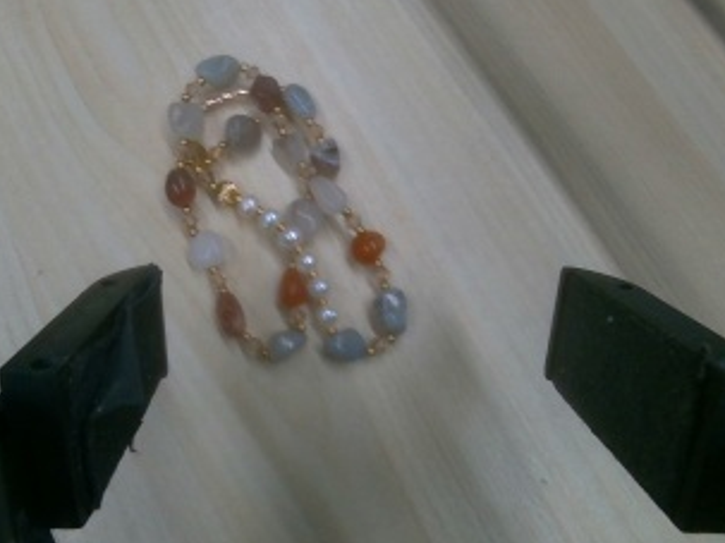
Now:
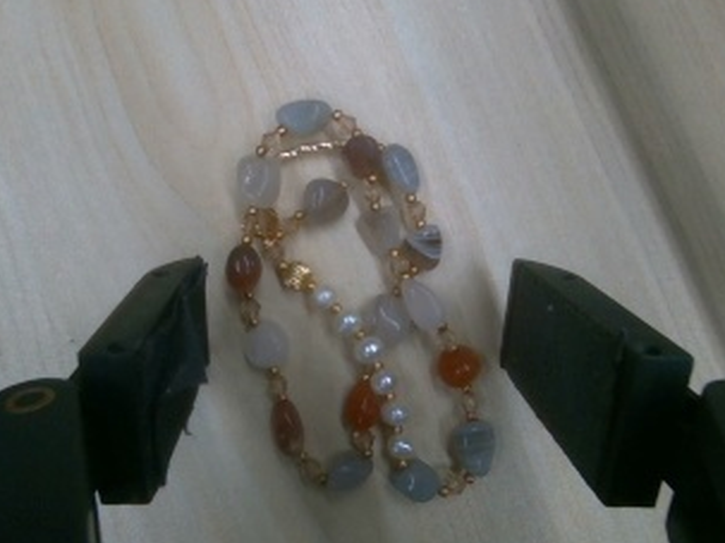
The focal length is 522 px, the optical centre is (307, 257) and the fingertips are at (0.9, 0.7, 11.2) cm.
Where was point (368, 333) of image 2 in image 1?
[287, 226]
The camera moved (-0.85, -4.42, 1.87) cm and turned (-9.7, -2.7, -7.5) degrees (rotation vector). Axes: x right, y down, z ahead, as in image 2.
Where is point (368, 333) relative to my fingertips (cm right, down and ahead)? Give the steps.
Match in image 1: (287, 226)
Lens distortion: small
With the camera's turn undone = (287, 226) rotated by (9.7, 2.7, 7.5) degrees = (322, 135)
Disparity in y = 135 − 333 = -198 px
Pixels from centre = 135 − 257 = -122 px
Depth = (focal length × move down − pixels from centre × move ahead) ÷ disparity = (522 × (-4.42) − (-122) × 1.87) ÷ (-198) = (-2307.24 − (-228.14)) ÷ (-198) = -2079.1 ÷ (-198) = 10.5 cm
Right of the camera = (x − centre x) × depth ÷ focal length = (368 − 307) × 10.5 ÷ 522 = 1.2 cm
Down from the camera = (y − centre y) × depth ÷ focal length = (333 − 257) × 10.5 ÷ 522 = 1.5 cm
Offset = (right, down, depth) − fingertips = (1.2, 1.5, 10.5) − (0.9, 0.7, 11.2) = (0.3, 0.8, -0.7) cm
Between the fingers? yes
